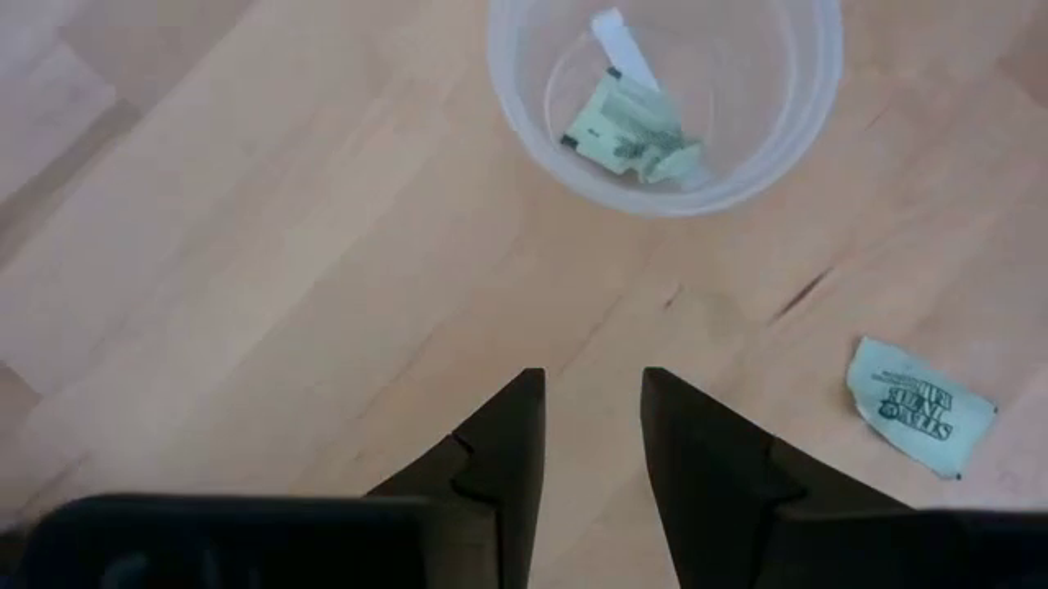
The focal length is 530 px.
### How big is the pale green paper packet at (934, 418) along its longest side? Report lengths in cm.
Estimated 6.3 centimeters.

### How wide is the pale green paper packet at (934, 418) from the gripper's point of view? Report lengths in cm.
Roughly 3.5 centimeters.

